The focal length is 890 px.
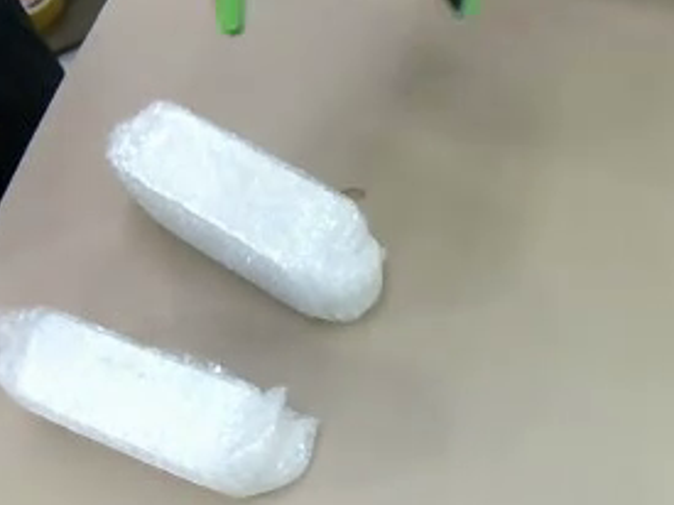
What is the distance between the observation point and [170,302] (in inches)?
21.36

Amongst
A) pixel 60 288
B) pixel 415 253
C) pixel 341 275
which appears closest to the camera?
pixel 341 275

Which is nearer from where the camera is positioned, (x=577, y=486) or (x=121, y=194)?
(x=577, y=486)

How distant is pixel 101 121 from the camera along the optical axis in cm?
60.7

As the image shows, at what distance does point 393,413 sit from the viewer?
0.492 meters

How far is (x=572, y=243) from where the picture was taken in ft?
1.676

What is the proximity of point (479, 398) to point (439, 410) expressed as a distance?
0.91 inches

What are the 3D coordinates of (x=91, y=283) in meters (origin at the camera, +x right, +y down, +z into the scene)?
(-0.158, 0.018, 0.559)

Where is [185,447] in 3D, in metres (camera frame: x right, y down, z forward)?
(-0.076, 0.093, 0.424)

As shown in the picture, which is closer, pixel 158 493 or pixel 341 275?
pixel 341 275

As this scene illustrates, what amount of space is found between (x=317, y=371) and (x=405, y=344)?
0.053m

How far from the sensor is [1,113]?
732mm

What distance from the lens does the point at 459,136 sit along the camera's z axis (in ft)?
1.809

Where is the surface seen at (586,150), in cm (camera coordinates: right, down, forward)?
(15.3, -6.4, 53.2)

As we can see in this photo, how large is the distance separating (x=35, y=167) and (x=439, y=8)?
0.300 meters

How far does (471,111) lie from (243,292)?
0.182 metres

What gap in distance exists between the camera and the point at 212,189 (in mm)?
477

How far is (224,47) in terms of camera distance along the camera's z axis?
0.611m

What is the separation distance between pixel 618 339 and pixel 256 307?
21.4cm

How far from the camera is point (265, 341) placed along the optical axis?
1.710 feet

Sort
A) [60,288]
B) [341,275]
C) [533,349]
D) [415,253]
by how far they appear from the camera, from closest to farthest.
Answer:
[341,275]
[533,349]
[415,253]
[60,288]

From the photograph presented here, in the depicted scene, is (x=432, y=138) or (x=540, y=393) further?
(x=432, y=138)

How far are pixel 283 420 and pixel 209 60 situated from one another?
0.907ft
